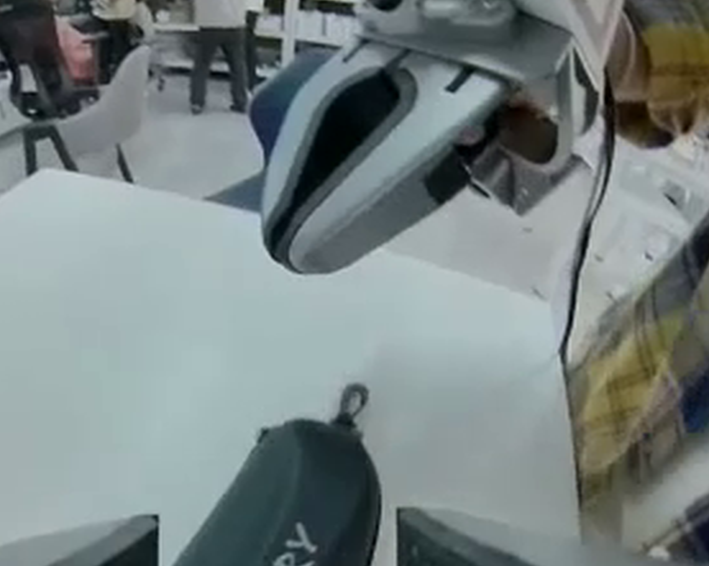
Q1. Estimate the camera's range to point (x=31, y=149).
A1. It's 34.8 in away.

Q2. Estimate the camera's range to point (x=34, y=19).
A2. It's 55.5 in away.

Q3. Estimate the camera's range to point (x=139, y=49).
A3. It's 39.3 in away.

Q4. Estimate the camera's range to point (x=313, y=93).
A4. It's 7.1 in away.

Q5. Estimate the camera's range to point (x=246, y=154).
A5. It's 100.8 in away.

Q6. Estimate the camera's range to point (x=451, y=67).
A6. It's 5.8 in away.

